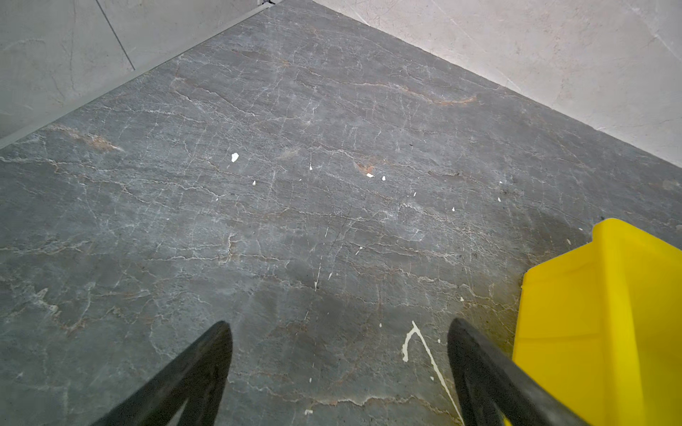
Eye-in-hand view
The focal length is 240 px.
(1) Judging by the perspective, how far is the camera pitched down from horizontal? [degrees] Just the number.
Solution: 59
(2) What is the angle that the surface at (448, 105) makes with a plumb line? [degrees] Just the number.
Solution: 90
